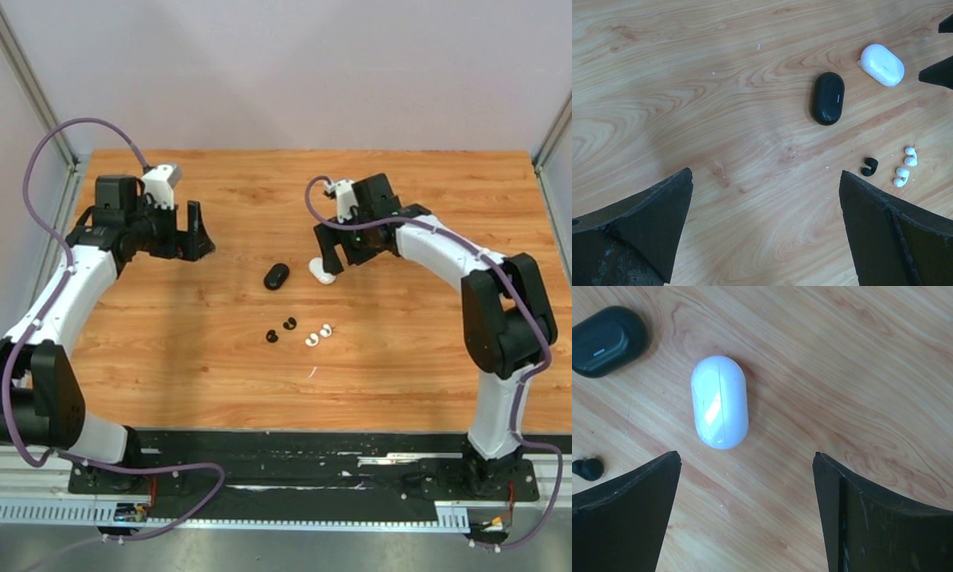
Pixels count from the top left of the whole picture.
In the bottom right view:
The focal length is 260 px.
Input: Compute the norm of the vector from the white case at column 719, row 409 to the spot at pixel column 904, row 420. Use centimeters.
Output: In the real scene, the white case at column 719, row 409 and the spot at pixel column 904, row 420 are separated by 13.3 cm, point to point.
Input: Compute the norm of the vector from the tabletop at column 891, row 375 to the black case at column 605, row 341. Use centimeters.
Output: In the real scene, the tabletop at column 891, row 375 and the black case at column 605, row 341 are separated by 20.2 cm, point to point.
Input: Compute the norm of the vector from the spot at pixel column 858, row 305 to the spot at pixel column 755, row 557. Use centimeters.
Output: In the real scene, the spot at pixel column 858, row 305 and the spot at pixel column 755, row 557 are separated by 21.9 cm, point to point.
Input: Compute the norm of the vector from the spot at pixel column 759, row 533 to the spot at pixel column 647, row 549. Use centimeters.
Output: In the real scene, the spot at pixel column 759, row 533 and the spot at pixel column 647, row 549 are separated by 13.7 cm, point to point.
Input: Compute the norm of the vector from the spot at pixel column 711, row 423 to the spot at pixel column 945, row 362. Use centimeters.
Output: In the real scene, the spot at pixel column 711, row 423 and the spot at pixel column 945, row 362 are separated by 16.5 cm, point to point.
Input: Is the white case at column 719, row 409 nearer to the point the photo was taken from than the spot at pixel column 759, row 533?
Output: Yes.
